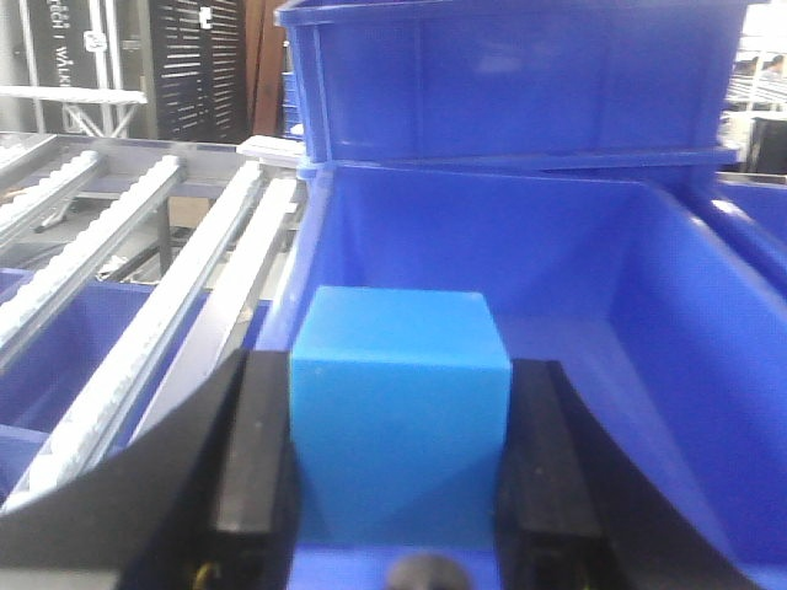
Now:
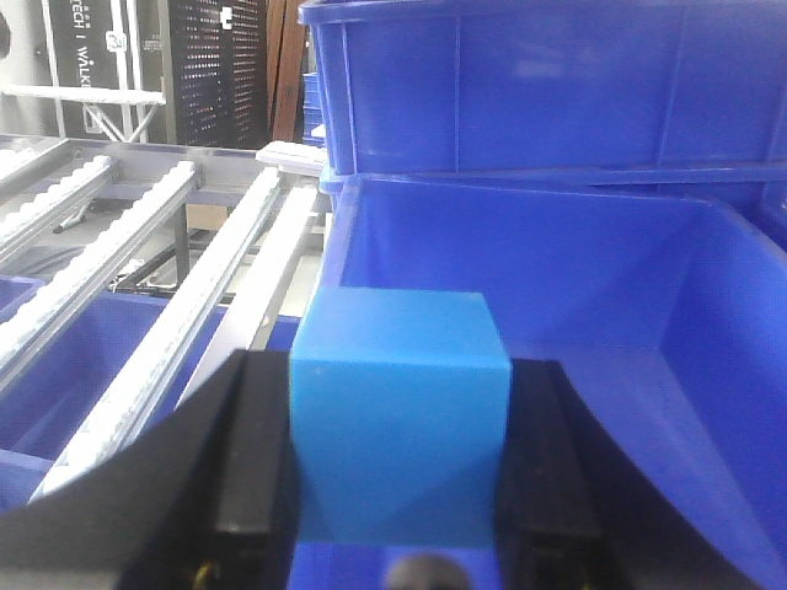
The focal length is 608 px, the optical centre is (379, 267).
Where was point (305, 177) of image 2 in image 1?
[285, 169]
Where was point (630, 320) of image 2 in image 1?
[578, 291]
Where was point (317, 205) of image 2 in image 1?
[296, 196]
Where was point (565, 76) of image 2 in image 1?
[515, 73]
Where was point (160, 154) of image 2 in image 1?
[145, 149]
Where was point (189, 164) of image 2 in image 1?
[174, 158]
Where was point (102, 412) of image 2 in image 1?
[102, 378]
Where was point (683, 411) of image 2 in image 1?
[622, 369]
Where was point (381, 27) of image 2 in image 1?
[351, 29]
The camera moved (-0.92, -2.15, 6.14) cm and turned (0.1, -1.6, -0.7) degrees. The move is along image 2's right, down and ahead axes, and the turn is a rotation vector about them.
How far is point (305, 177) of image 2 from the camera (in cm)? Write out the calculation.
In image 1: (285, 169)
Lens distortion: small
Corrected for the turn = (285, 169) rotated by (-0.1, 1.6, 0.7) degrees = (304, 169)
Disparity in y = 169 - 177 = -8 px, too small to triangulate
Depth ~ 97.2 cm
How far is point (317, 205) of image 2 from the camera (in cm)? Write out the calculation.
In image 1: (296, 196)
Lens distortion: small
Corrected for the turn = (296, 196) rotated by (-0.1, 1.6, 0.7) degrees = (314, 196)
Disparity in y = 196 - 205 = -9 px, too small to triangulate
Depth ~ 89.0 cm
